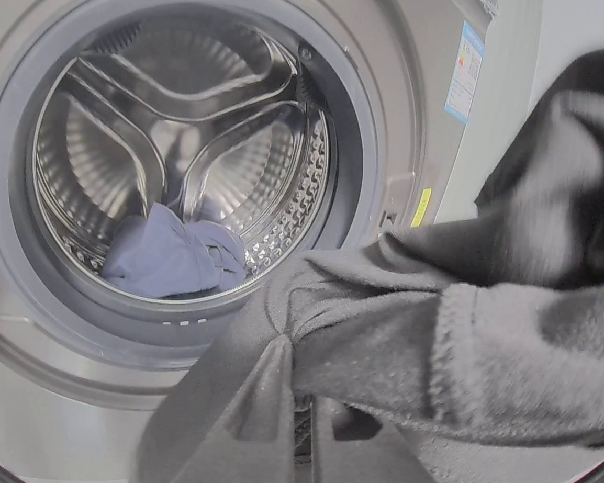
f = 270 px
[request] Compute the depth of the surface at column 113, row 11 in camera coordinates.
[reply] approx. 0.095 metres
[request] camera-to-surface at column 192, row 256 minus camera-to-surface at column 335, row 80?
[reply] approx. 0.142 metres
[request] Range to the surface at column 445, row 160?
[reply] approx. 0.300 metres
